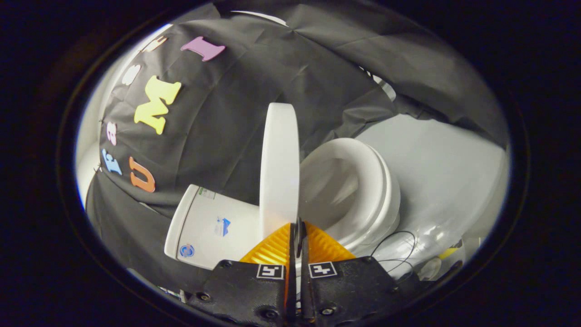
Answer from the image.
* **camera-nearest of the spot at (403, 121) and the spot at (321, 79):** the spot at (403, 121)
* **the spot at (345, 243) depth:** 0.227 m
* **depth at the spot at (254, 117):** 0.863 m
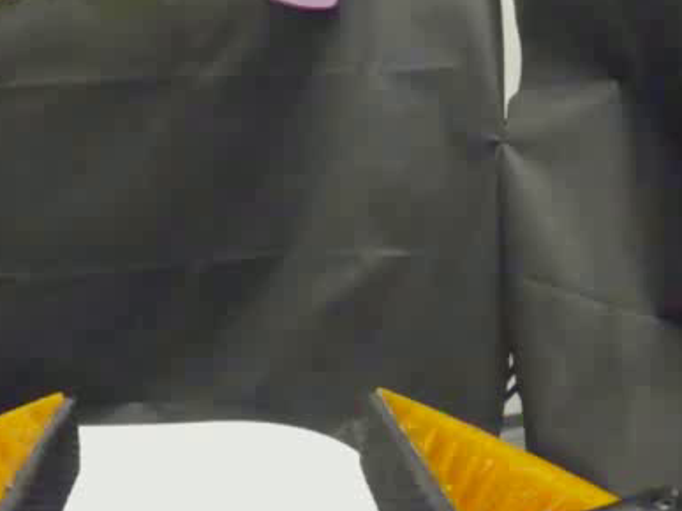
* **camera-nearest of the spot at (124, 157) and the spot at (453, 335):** the spot at (124, 157)
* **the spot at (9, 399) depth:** 1.066 m
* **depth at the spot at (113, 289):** 1.060 m
